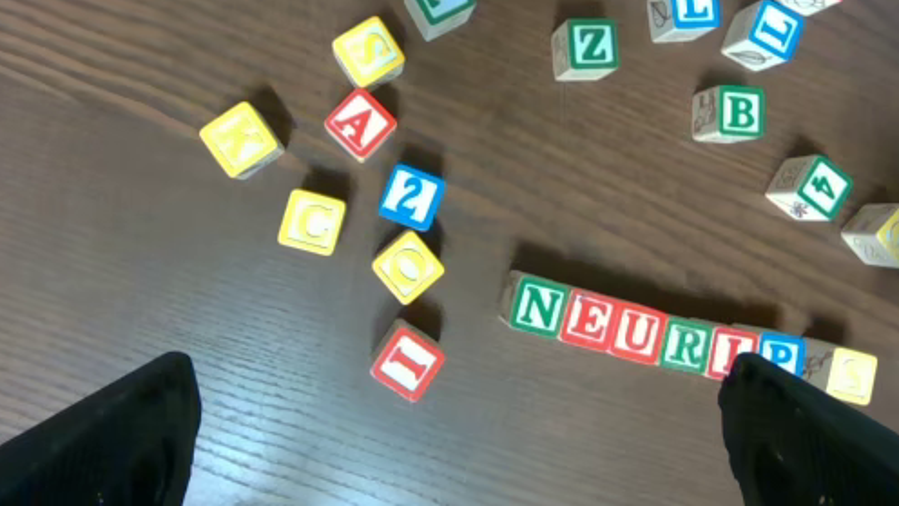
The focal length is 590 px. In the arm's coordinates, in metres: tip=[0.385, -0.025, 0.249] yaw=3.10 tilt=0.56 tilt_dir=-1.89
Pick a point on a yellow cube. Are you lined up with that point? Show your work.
Yellow cube: at (408, 269)
Spot straight below the gripper: (384, 274)
Gap right in the image ≈ 0.013 m
Gap up in the image ≈ 0.003 m
Image right, in the arm's axes = (cos(yaw), sin(yaw)) = (cos(3.10), sin(3.10)) = (-0.999, 0.042)
Image up, in the arm's axes = (-sin(yaw), cos(yaw)) = (-0.042, -0.999)
Move = gap right × image right + gap up × image up = 0.013 × (-0.999, 0.042) + 0.003 × (-0.042, -0.999) = (-0.013, -0.002) m
New position = tip + move = (0.385, -0.025) + (-0.013, -0.002) = (0.372, -0.027) m
Distance to move = √((-0.013)² + (-0.002)²) = 0.013 m
Lined up (within 0.02 m)? 0.013 < 0.02, so yes
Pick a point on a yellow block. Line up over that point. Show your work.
Yellow block: at (368, 53)
Spot straight below the gripper: (384, 274)
Gap right in the image ≈ -0.010 m
Gap up in the image ≈ 0.120 m
Image right, in the arm's axes = (cos(yaw), sin(yaw)) = (cos(3.10), sin(3.10)) = (-0.999, 0.042)
Image up, in the arm's axes = (-sin(yaw), cos(yaw)) = (-0.042, -0.999)
Move = gap right × image right + gap up × image up = -0.010 × (-0.999, 0.042) + 0.120 × (-0.042, -0.999) = (0.005, -0.120) m
New position = tip + move = (0.385, -0.025) + (0.005, -0.120) = (0.390, -0.145) m
Distance to move = √(0.005² + (-0.120)²) = 0.120 m
Lined up before moving (within 0.02 m)? 0.120 ≥ 0.02, so no
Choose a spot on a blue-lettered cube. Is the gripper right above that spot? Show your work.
Blue-lettered cube: at (682, 4)
Spot straight below the gripper: (384, 274)
Gap right in the image ≈ 0.174 m
Gap up in the image ≈ 0.158 m
Image right, in the arm's axes = (cos(yaw), sin(yaw)) = (cos(3.10), sin(3.10)) = (-0.999, 0.042)
Image up, in the arm's axes = (-sin(yaw), cos(yaw)) = (-0.042, -0.999)
Move = gap right × image right + gap up × image up = 0.174 × (-0.999, 0.042) + 0.158 × (-0.042, -0.999) = (-0.180, -0.151) m
New position = tip + move = (0.385, -0.025) + (-0.180, -0.151) = (0.205, -0.176) m
Distance to move = √((-0.180)² + (-0.151)²) = 0.235 m
Lined up (within 0.02 m)? 0.235 ≥ 0.02, so no
